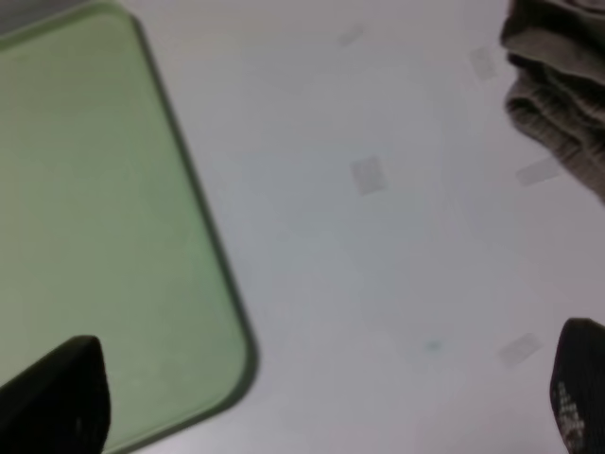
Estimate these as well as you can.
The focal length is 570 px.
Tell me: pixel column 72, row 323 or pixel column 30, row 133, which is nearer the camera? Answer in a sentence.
Pixel column 72, row 323 and pixel column 30, row 133 differ in depth, and the closer of them is pixel column 72, row 323.
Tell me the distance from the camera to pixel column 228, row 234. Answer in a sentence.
The picture puts pixel column 228, row 234 at a depth of 42.4 centimeters.
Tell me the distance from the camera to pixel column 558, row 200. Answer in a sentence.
The distance from the camera to pixel column 558, row 200 is 40.5 centimeters.
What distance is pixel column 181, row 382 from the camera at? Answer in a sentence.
The range from the camera to pixel column 181, row 382 is 37.9 centimeters.
